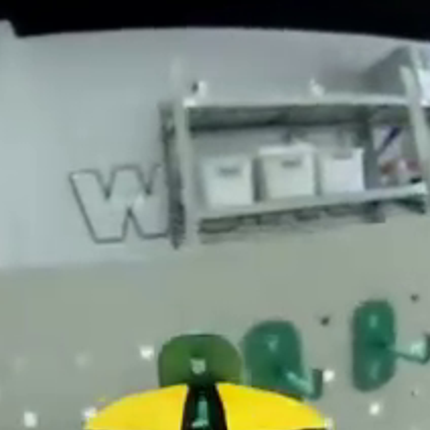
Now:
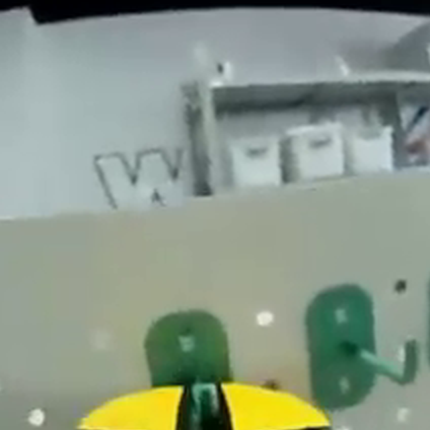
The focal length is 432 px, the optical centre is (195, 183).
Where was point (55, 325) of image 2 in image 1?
[48, 347]
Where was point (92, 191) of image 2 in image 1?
[67, 210]
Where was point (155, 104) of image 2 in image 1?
[130, 121]
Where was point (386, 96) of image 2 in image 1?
[359, 117]
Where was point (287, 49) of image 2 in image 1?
[261, 70]
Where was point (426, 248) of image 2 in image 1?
[348, 290]
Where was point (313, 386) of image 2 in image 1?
hidden
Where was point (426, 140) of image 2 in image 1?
[398, 162]
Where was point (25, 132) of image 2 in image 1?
[1, 146]
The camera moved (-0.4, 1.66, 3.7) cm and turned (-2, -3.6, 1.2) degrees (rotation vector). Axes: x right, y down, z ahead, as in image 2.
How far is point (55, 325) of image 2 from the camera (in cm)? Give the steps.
Same point in image 1: (48, 347)
Lens distortion: too large to triangulate
Depth ≈ 12.2 cm
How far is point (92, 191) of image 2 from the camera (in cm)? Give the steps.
Same point in image 1: (67, 210)
Lens distortion: too large to triangulate
Depth ≈ 253.2 cm
